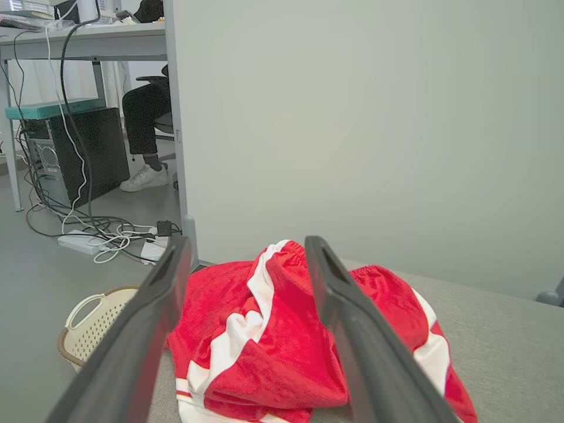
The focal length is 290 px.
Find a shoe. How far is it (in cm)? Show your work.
Location: (150, 178)
Opposite edges: (123, 181), (166, 172)
Span in pixels = sqrt((166 - 123)**2 + (181 - 172)**2) = 44 px
True span ~ 26.4 cm
Distance from the camera = focal length * true span / span in pixels = 290 * 26.4 / 44 = 174.0 cm
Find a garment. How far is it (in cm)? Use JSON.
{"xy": [249, 342], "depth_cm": 24.2}
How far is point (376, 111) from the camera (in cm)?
58.7
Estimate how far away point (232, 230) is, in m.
0.847
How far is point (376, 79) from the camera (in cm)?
56.2
